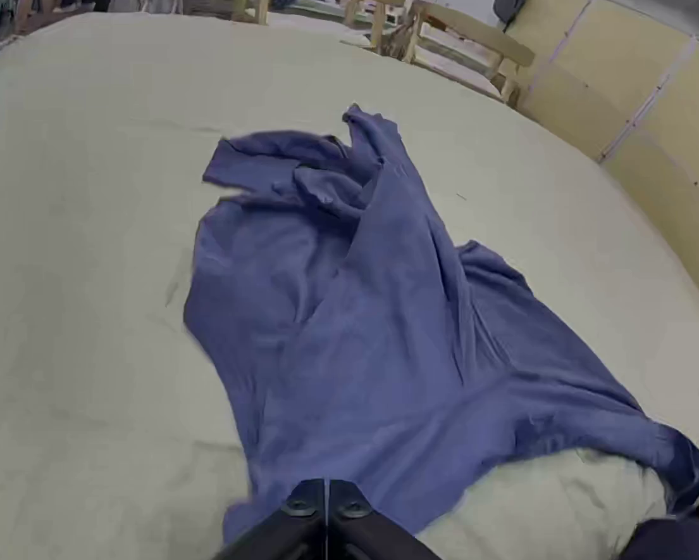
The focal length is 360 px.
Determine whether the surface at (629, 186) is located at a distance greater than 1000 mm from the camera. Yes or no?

yes

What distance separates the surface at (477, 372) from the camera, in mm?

around 272 mm

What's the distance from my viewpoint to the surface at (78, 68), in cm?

around 41.9 cm

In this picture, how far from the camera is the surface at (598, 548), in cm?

around 19.8 cm

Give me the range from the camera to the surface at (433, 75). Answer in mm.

around 962 mm

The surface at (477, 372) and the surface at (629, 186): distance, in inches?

around 71.7 in

